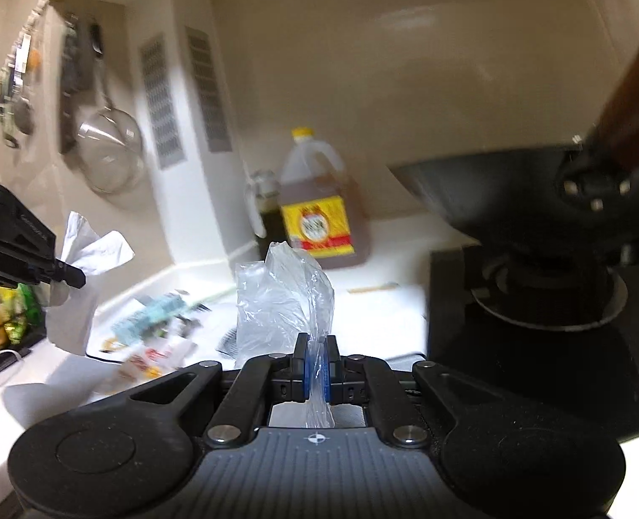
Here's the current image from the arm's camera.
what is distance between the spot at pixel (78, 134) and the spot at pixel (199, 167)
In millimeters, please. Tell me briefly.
Approximately 258 mm.
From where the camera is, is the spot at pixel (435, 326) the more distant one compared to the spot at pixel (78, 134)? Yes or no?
No.
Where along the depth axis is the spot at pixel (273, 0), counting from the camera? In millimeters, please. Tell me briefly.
The spot at pixel (273, 0) sits about 540 mm away.
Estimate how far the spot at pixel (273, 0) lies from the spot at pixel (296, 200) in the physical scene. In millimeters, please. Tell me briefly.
Estimated: 499 mm.
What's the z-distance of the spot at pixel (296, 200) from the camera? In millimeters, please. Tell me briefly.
That's 560 mm.
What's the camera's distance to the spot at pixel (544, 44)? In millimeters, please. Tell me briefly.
The spot at pixel (544, 44) sits about 392 mm away.
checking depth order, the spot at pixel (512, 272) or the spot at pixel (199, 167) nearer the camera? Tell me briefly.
It's the spot at pixel (512, 272).
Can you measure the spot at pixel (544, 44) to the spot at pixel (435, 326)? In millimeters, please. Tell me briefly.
About 605 mm apart.
